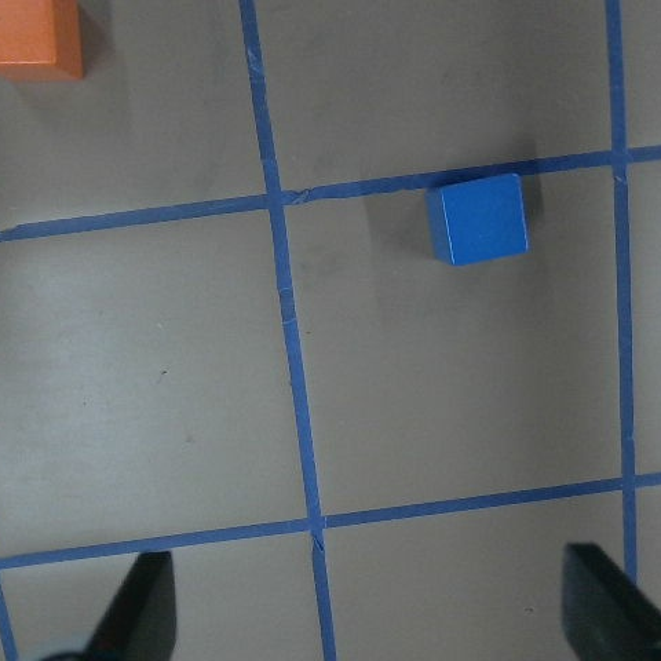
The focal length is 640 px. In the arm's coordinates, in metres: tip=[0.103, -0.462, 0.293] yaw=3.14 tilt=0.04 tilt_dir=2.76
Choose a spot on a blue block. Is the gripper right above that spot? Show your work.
Blue block: pixel (477, 216)
Where the gripper would land: (322, 364)
Error right in the picture ≈ 0.095 m
Error up in the picture ≈ 0.098 m
Picture right, in the arm's axes = (cos(yaw), sin(yaw)) = (cos(3.14), sin(3.14)) = (-1.000, 0.002)
Picture up, in the arm's axes = (-sin(yaw), cos(yaw)) = (-0.002, -1.000)
Move = error right * picture right + error up * picture up = 0.095 * (-1.000, 0.002) + 0.098 * (-0.002, -1.000) = (-0.095, -0.098) m
New position = tip + move = (0.103, -0.462) + (-0.095, -0.098) = (0.008, -0.560) m
Distance to move = sqrt((-0.095)^2 + (-0.098)^2) = 0.136 m
Lined up (within 0.02 m)? 0.136 >= 0.02, so no
